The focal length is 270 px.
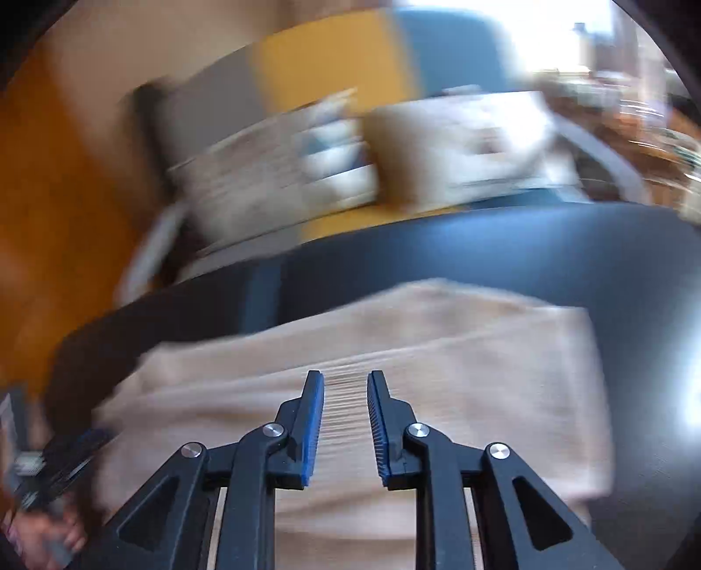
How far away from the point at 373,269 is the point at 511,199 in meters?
0.534

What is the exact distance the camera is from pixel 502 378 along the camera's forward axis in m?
0.174

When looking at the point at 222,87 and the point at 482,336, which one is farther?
the point at 222,87

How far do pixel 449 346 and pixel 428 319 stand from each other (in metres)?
0.031

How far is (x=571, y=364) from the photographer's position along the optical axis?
15.8 centimetres

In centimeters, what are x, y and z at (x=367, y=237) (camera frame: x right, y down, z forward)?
(2.7, -8.0, 32.2)

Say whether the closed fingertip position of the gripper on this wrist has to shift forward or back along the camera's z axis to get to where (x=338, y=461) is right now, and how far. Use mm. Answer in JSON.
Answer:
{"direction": "forward", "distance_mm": 41}

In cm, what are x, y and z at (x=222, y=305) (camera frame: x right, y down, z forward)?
(-15.7, 0.3, 31.8)

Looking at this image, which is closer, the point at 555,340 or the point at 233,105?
the point at 555,340

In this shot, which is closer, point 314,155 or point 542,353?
point 542,353

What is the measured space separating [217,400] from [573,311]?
0.354m

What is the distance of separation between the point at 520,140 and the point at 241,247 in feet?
2.698

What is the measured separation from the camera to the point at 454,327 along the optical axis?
0.211 metres

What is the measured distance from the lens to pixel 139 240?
101.3cm

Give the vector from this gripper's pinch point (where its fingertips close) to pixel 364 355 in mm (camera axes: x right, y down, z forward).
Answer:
(14, 6, 88)

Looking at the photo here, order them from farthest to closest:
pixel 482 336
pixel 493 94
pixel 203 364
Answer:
1. pixel 493 94
2. pixel 203 364
3. pixel 482 336

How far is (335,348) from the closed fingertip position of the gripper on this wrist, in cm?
10.0

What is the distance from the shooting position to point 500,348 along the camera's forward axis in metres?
0.188

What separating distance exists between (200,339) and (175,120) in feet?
2.533

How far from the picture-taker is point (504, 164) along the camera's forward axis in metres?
0.509

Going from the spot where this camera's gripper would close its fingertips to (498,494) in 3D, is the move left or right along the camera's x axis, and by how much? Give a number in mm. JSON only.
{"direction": "right", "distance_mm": 38}

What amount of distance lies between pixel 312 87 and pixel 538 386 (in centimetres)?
77.9

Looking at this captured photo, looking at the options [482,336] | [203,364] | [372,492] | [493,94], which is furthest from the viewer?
[493,94]

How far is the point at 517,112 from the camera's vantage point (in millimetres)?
476

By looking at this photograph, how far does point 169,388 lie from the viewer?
0.237 metres

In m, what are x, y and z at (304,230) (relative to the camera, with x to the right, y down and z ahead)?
(-0.108, -0.189, 0.682)

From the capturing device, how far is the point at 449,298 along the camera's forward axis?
230 millimetres
